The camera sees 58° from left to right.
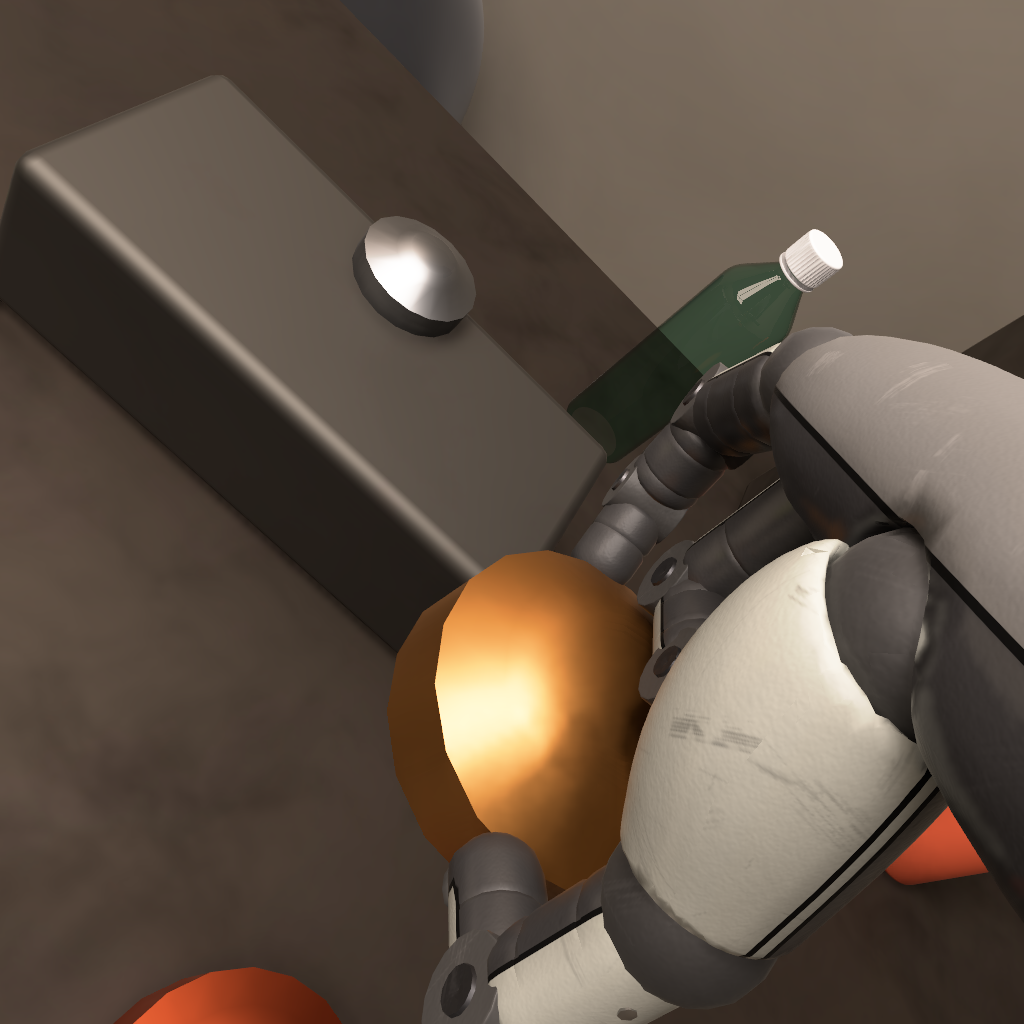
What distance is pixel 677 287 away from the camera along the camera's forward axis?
4.444 feet

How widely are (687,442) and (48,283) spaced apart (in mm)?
302

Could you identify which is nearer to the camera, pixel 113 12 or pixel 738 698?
pixel 738 698

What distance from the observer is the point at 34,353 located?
14.97 inches

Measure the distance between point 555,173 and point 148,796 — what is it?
3.856ft

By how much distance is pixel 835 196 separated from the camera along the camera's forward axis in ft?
3.89

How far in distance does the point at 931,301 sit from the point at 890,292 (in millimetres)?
53

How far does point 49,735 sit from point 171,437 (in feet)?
0.42

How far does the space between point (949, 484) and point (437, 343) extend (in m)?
0.34

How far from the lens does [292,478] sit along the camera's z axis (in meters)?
0.37

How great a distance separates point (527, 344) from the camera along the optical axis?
22.48 inches

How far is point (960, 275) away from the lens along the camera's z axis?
118.1cm

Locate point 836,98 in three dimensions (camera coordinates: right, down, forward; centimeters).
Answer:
(39.6, -50.4, 111.8)

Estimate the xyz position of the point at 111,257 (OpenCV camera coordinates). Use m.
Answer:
(-0.146, -0.093, 0.334)

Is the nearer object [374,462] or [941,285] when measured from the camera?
[374,462]

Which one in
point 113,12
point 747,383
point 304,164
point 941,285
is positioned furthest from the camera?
point 941,285

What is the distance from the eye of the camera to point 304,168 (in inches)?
15.94

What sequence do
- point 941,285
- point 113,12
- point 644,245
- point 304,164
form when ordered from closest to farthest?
point 304,164, point 113,12, point 941,285, point 644,245

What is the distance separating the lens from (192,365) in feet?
1.15

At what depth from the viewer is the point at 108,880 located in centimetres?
31.2

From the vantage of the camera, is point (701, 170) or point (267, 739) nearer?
point (267, 739)

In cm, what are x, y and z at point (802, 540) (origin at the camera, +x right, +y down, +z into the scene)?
(4.1, 0.4, 13.0)

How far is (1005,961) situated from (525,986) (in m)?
0.61
